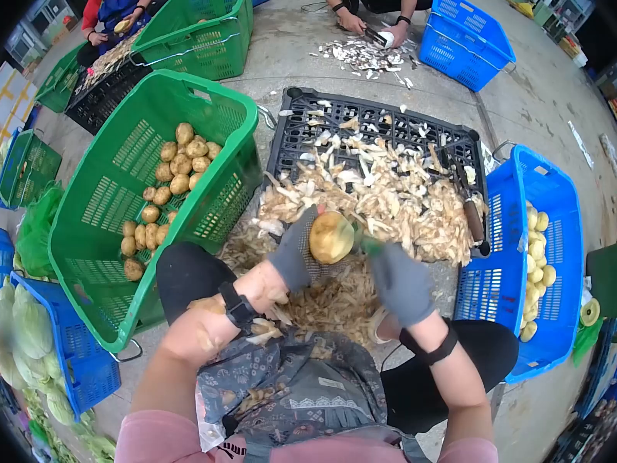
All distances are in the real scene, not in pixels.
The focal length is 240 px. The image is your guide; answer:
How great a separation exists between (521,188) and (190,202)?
77.8cm

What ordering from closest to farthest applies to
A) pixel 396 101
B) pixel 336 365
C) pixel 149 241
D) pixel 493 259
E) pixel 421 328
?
pixel 421 328, pixel 336 365, pixel 493 259, pixel 149 241, pixel 396 101

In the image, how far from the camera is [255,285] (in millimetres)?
291

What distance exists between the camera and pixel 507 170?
478 mm

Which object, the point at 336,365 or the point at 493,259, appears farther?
the point at 493,259

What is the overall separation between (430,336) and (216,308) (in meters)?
0.290

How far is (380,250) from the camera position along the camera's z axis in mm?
295

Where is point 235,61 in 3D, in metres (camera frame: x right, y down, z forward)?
(-0.320, -0.738, 0.797)

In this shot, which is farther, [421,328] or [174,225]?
[174,225]

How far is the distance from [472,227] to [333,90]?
748 millimetres

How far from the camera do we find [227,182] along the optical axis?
515 mm

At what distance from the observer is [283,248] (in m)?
0.302

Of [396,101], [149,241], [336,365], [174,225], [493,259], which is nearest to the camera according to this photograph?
[174,225]

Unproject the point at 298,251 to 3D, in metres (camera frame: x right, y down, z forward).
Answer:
(-0.013, 0.026, 0.302)

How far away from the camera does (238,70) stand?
2.772 ft

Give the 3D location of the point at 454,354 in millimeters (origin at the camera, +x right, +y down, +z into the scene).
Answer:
(207, 176, 257)

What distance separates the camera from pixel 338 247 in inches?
11.39

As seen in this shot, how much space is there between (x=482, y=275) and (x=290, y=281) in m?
0.635

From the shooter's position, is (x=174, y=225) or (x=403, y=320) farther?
(x=174, y=225)

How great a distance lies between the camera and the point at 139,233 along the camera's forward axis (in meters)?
0.679

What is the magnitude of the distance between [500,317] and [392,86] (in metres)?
0.995

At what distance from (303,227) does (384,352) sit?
621mm

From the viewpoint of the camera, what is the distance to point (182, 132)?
2.245ft
